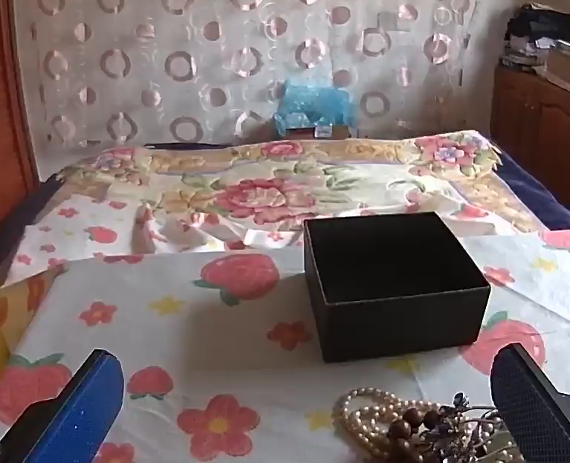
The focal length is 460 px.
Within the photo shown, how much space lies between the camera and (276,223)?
3.656ft

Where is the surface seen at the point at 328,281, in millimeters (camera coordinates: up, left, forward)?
(-46, -40, 418)

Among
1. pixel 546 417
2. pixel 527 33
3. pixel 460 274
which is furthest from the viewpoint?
pixel 527 33

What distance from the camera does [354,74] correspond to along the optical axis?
2147mm

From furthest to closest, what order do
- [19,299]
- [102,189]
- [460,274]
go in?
[102,189]
[19,299]
[460,274]

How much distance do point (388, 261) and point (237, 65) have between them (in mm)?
1869

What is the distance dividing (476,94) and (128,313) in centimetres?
228.6

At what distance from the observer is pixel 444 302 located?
12.33 inches

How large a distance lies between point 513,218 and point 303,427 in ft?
3.36

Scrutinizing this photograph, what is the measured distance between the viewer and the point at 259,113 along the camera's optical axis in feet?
7.21

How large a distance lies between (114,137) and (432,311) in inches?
84.68

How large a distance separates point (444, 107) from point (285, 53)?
0.86 meters

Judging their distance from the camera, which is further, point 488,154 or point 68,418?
point 488,154

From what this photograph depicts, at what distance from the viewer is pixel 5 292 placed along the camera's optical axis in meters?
0.60

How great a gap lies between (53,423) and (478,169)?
1475 mm

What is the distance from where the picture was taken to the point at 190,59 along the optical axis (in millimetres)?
2028

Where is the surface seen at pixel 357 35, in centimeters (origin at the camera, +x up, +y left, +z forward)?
(95.0, -34.6, 205.4)

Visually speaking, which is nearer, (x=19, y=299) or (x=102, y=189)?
(x=19, y=299)

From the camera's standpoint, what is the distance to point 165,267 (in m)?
0.46

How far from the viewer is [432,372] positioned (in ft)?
1.04

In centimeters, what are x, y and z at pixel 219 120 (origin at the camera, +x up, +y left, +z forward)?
(54.5, 32.4, 218.8)

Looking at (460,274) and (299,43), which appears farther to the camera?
(299,43)

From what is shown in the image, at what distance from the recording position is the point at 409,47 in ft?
6.77
